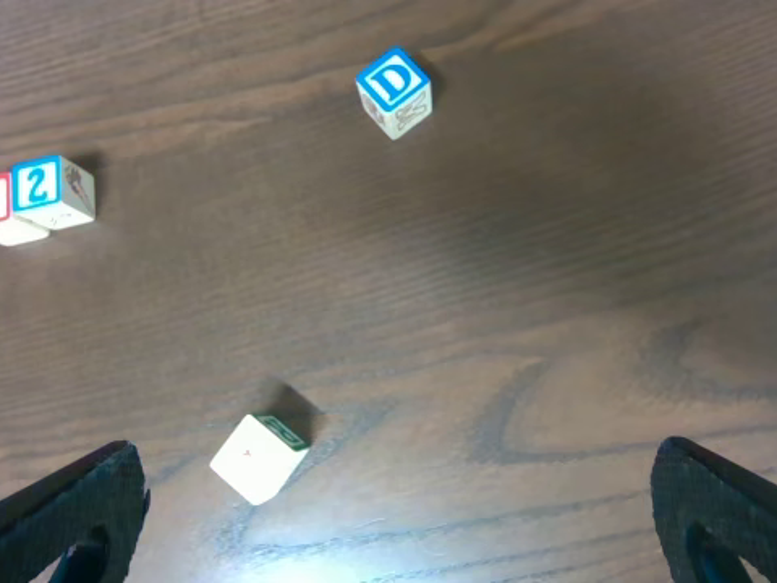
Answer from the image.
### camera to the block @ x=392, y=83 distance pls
27.6 cm

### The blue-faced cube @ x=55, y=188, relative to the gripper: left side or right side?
left

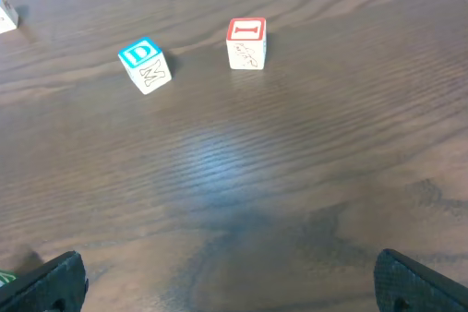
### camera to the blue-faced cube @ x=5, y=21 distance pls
34.0 cm

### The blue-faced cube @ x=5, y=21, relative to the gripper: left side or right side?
left

